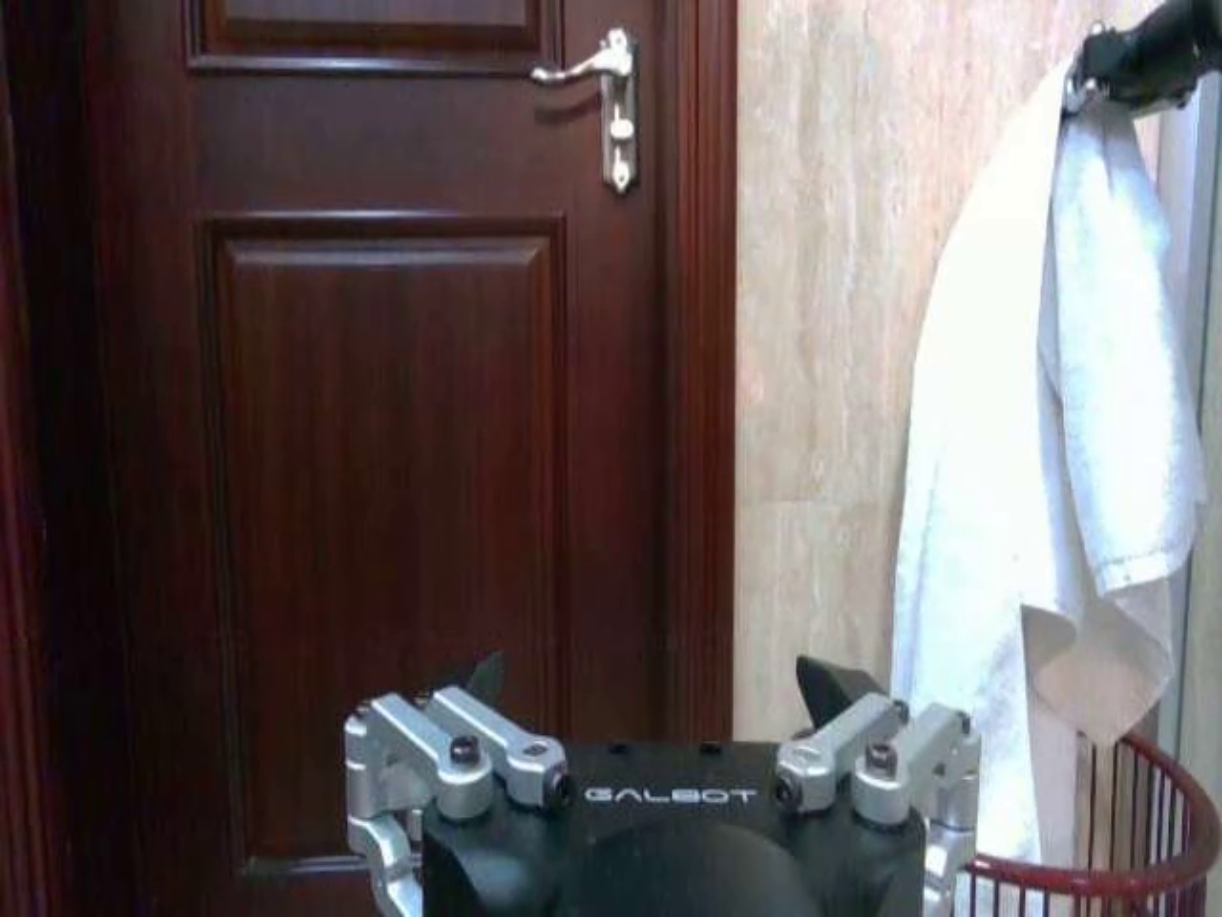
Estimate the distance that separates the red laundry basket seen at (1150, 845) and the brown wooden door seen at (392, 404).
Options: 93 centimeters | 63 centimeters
93 centimeters
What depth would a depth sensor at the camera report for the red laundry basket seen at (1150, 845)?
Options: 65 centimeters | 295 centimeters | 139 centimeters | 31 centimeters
65 centimeters
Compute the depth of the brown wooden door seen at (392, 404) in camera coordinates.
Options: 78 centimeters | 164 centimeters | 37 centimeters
78 centimeters
